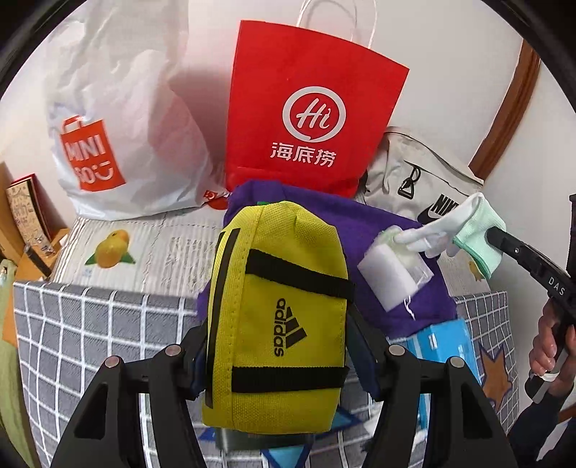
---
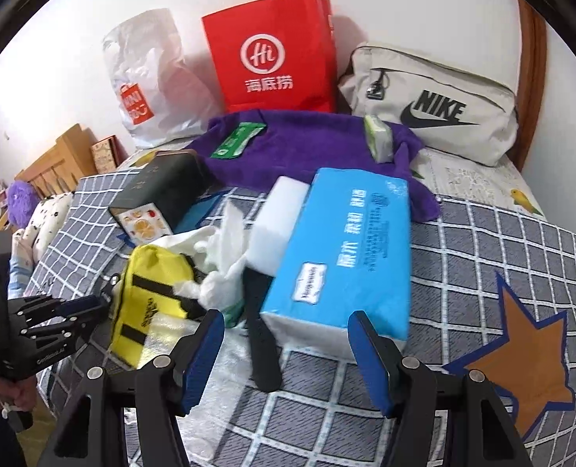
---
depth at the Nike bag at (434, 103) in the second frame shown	305 millimeters
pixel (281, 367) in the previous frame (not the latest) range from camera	82 millimeters
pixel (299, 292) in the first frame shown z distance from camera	99 millimeters
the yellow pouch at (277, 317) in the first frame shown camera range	90 millimeters
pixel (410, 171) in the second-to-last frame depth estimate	340 millimeters
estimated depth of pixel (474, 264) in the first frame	416 millimeters
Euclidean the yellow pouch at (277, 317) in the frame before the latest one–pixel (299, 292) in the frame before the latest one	16 millimeters
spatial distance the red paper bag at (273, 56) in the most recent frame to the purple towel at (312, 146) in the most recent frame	201 millimeters
